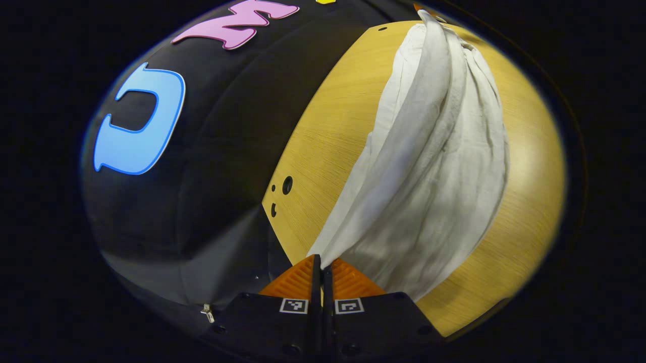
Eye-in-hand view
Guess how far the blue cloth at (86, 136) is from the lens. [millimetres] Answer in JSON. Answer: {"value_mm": null}
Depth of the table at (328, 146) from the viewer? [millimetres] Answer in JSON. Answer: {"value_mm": 339}
